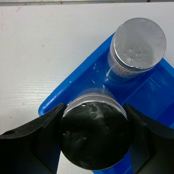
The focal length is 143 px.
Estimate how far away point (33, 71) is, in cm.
30.3
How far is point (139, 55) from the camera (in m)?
0.150
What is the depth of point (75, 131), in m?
0.105
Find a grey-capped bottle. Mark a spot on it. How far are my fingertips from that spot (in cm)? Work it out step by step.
Where the fingertips would meet: pixel (94, 106), depth ≈ 14.9 cm
Grey-capped bottle: pixel (95, 136), depth ≈ 10.4 cm
Ahead = object depth - fingertip depth = 10.4 - 14.9 = -4.5 cm
Right of the fingertips ≈ 0.0 cm
Down from the fingertips ≈ 1.5 cm
Total distance = √(ahead² + right² + down²) = √((-4.5)² + 0.0² + 1.5²) = 4.7 cm
